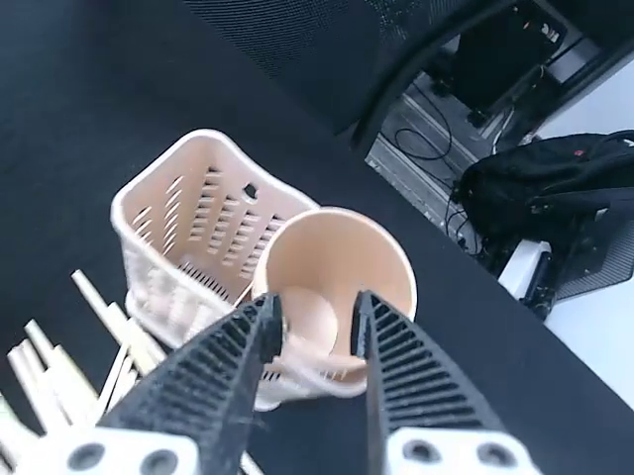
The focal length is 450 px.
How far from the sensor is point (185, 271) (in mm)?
352

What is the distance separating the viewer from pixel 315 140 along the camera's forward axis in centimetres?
44.2

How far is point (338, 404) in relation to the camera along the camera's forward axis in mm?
357

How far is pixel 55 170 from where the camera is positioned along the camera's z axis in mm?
351

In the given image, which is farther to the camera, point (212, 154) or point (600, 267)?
point (600, 267)

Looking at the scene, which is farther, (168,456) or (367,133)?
(367,133)

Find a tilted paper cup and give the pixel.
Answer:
[337,278]

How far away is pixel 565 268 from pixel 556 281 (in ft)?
0.120

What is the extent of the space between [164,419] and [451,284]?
0.386m

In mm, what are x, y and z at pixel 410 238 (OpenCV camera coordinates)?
(97, 8, 439)

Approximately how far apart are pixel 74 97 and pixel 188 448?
37.9cm

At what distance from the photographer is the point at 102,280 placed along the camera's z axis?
1.091 feet

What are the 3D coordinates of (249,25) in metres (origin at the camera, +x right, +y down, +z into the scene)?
(-0.072, -0.239, 0.525)

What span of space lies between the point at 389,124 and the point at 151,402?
1.224 m

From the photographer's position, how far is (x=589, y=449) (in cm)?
41.3

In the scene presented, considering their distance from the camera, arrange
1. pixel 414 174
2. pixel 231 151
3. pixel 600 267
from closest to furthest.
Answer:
pixel 231 151
pixel 600 267
pixel 414 174

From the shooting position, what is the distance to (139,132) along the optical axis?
38.3 centimetres

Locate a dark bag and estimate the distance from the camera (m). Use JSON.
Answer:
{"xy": [555, 198], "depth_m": 1.000}

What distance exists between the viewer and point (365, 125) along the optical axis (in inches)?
27.15
